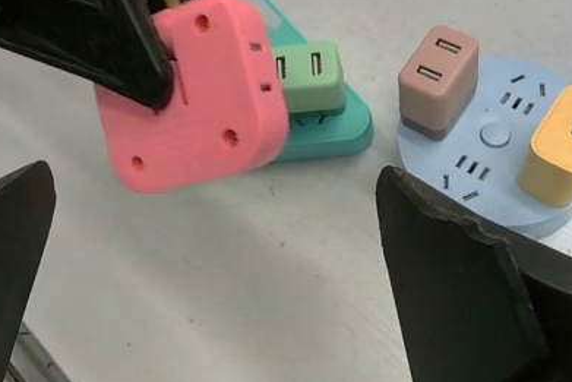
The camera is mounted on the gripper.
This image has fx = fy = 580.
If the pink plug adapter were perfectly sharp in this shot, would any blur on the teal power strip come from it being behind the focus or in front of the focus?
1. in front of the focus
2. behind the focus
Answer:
2.
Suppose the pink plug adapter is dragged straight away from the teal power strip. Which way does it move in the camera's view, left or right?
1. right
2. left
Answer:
2.
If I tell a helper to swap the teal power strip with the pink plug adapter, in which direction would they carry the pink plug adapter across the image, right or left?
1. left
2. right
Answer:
2.
